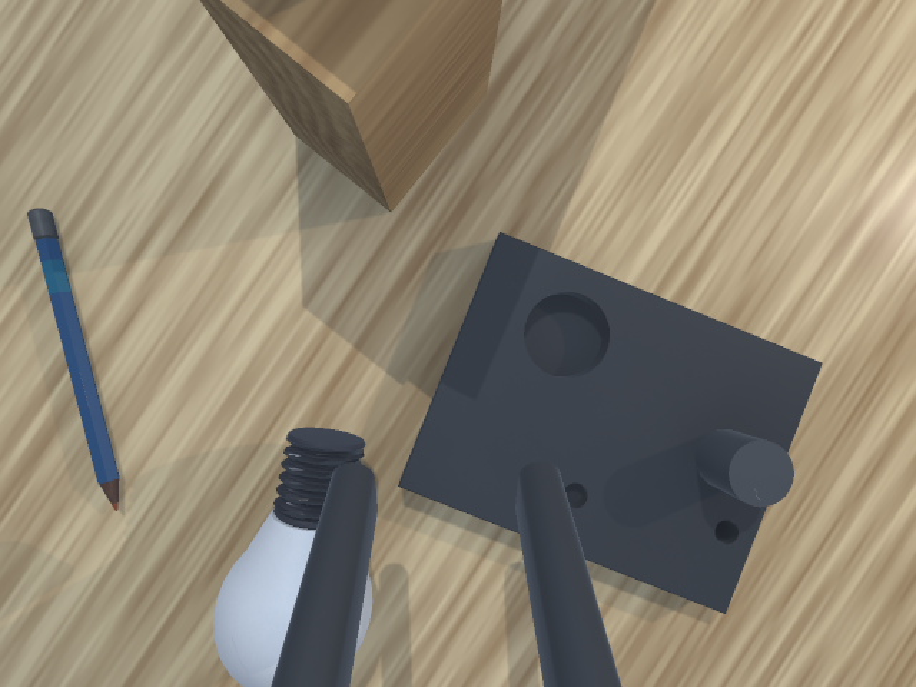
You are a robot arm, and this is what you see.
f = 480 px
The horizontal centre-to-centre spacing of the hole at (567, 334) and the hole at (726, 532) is 91 millimeters.
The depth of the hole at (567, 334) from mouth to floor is 9 millimeters.
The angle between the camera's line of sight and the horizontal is 88°.
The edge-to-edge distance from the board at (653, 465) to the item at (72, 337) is 102 millimeters.
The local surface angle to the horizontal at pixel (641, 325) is 0°.
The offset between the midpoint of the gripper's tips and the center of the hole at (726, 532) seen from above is 104 millimeters.
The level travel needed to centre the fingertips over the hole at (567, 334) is 59 millimeters.
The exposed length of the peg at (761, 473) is 20 millimeters.
